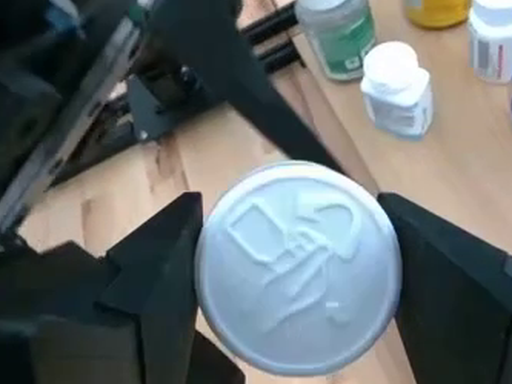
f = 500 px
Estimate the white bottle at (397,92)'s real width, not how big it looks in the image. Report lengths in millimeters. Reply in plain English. A grasp on the white bottle at (397,92) requires a jaw opening of about 51 mm.
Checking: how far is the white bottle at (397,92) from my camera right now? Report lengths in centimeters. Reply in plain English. From where the picture was taken, the white bottle at (397,92) is about 39.3 cm away.
